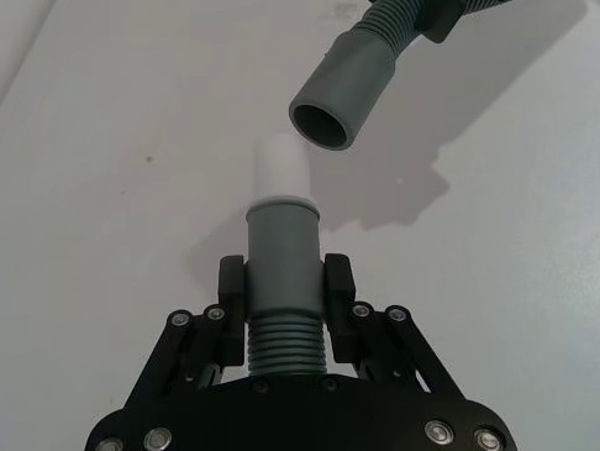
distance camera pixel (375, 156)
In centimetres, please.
That's 30.8 centimetres.
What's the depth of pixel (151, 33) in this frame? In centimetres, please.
Roughly 41.5 centimetres from the viewpoint.
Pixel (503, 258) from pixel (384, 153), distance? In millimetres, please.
~94 millimetres
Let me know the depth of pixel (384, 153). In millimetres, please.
That's 308 millimetres.
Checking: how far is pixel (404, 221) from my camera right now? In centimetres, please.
Roughly 28.5 centimetres.
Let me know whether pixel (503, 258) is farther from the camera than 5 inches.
yes
